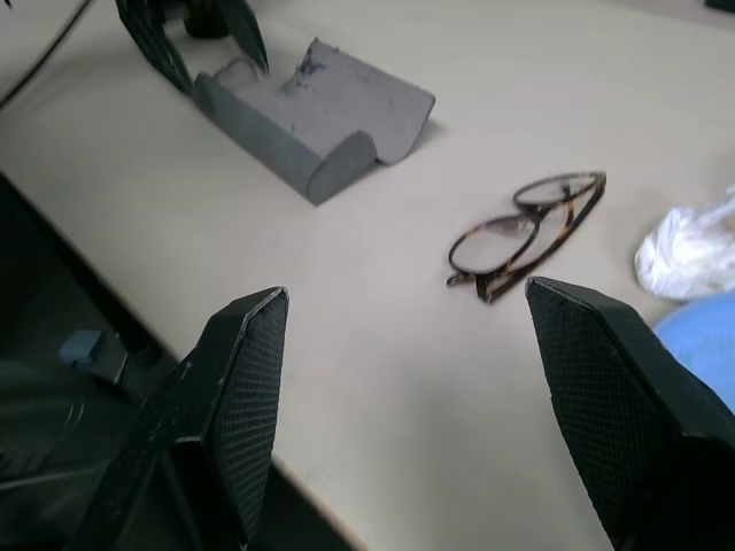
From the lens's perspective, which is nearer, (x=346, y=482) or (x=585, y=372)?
(x=585, y=372)

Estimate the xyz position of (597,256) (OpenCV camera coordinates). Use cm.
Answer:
(13.9, -0.8, 26.8)

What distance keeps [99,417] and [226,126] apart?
35.1 centimetres

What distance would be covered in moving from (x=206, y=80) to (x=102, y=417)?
37.2 centimetres

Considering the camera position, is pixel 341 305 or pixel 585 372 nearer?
pixel 585 372

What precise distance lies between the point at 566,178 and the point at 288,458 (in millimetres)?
255

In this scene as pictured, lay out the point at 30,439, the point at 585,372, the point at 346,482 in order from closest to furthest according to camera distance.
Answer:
the point at 585,372 → the point at 346,482 → the point at 30,439

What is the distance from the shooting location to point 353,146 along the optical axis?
292 millimetres

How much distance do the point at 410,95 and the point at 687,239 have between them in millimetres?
197

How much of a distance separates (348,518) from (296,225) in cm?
17.1

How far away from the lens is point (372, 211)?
29.5cm

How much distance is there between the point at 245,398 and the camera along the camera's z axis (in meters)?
0.070

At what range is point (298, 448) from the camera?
19.9 centimetres

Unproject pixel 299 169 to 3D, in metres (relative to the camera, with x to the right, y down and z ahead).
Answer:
(-0.039, -0.063, 0.283)

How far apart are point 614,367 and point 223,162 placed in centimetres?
31.3

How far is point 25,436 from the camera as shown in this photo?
40.8 cm

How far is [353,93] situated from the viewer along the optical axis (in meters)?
0.359

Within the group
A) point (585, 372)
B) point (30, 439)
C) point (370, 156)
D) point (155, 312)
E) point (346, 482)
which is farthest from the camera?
point (30, 439)

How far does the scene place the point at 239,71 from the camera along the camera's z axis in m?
0.366

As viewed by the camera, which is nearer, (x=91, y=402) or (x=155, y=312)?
(x=155, y=312)

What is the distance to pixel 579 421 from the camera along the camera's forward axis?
0.258 feet

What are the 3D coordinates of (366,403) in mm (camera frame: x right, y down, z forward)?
(2, 61, 210)

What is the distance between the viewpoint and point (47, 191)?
31.2cm
